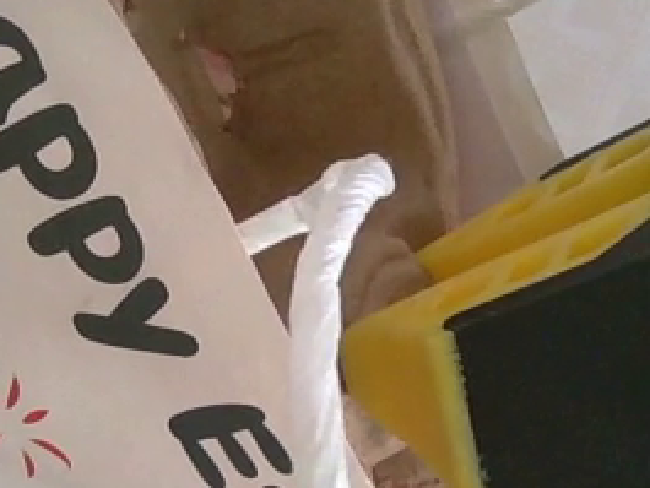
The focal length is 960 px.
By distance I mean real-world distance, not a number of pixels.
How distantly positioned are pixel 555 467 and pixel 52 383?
7.9 cm

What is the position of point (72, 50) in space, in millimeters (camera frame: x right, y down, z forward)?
(-33, -25, 129)

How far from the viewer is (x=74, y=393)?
0.151 meters

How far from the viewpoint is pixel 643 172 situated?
0.166 meters

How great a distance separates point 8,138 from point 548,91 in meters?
0.474

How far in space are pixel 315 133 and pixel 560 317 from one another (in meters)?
0.091

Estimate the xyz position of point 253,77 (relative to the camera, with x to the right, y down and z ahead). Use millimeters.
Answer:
(-15, -34, 208)

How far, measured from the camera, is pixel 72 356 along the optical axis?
0.148 m

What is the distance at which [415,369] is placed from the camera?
147mm

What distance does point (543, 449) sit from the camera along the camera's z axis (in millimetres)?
140

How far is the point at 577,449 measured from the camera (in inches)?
5.40

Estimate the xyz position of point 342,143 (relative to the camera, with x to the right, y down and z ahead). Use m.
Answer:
(0.004, -0.021, 0.208)

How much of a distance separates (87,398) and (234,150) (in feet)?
0.260

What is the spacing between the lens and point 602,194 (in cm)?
17.0

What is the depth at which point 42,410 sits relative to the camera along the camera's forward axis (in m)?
0.155

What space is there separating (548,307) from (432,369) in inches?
0.85

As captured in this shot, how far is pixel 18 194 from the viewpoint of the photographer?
141mm

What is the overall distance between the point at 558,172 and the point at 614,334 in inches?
2.60
